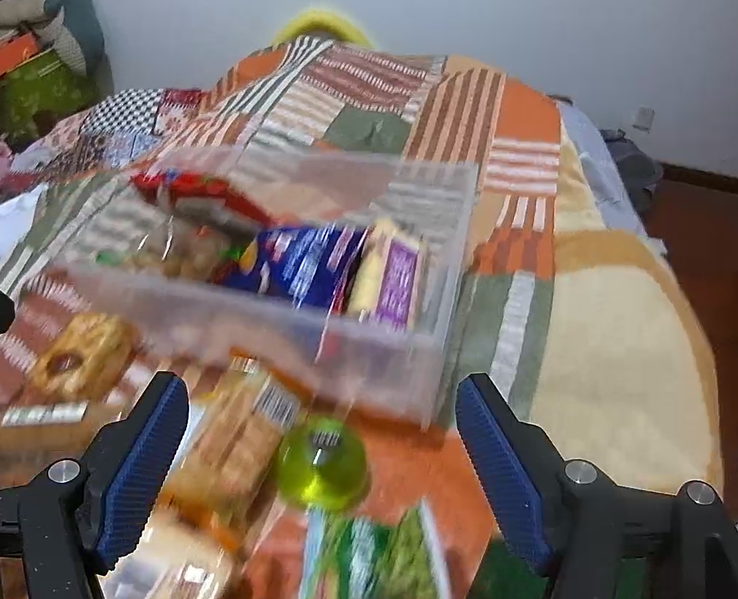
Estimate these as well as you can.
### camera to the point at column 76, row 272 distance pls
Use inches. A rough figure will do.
Close to 10 inches.

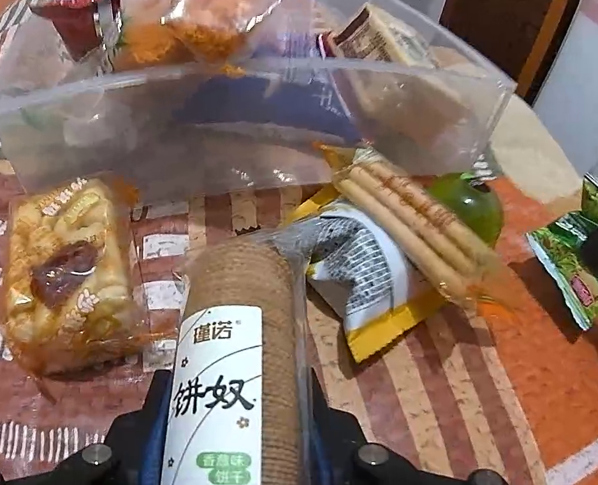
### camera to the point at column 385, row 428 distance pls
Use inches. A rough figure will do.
Close to 5 inches.

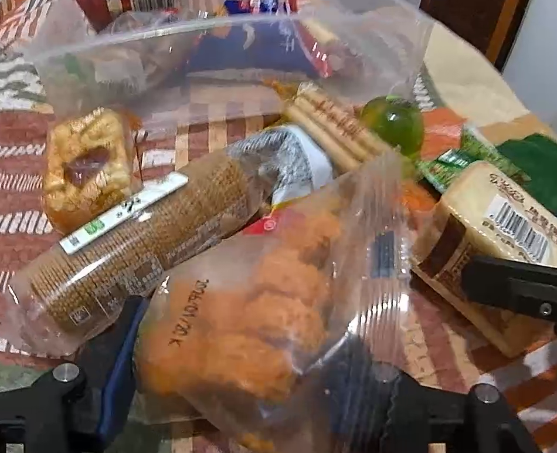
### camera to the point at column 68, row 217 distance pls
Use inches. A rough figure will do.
Close to 6 inches.

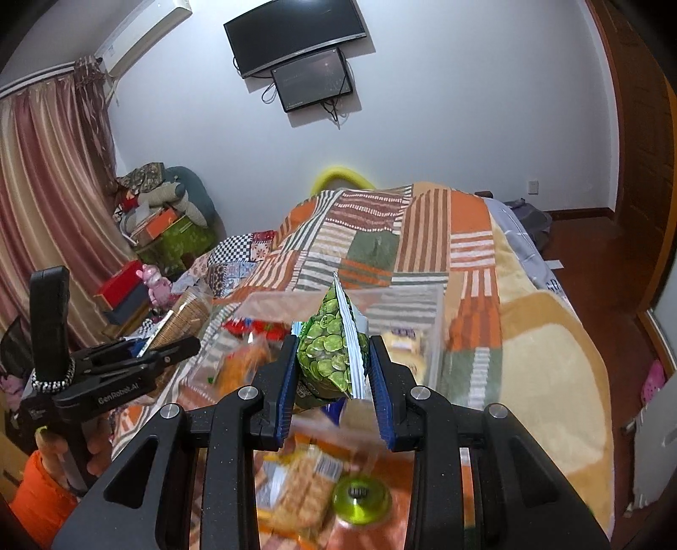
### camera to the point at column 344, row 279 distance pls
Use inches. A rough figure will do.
Close to 22 inches.

